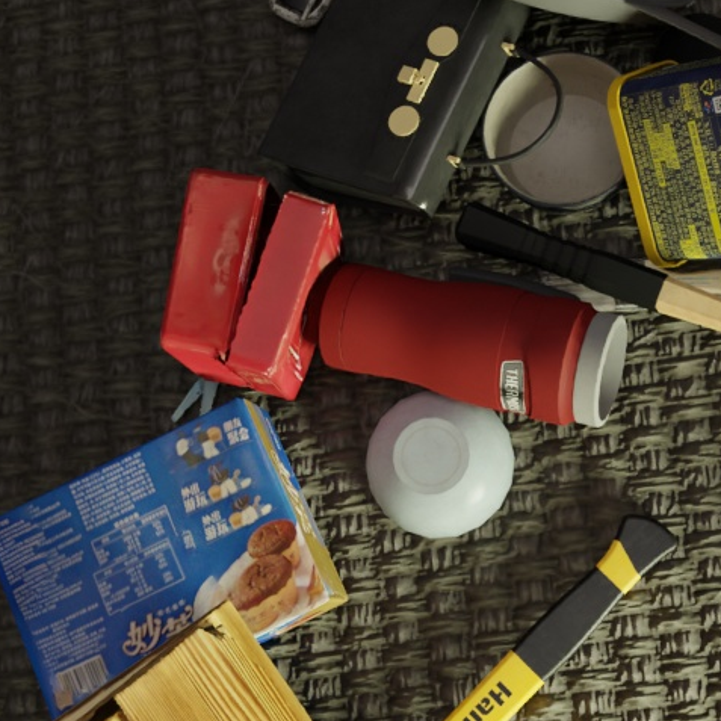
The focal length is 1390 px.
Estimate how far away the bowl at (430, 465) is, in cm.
96.6
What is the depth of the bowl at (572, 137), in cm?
99.3
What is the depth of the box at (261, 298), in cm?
94.0
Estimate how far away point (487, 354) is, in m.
0.92
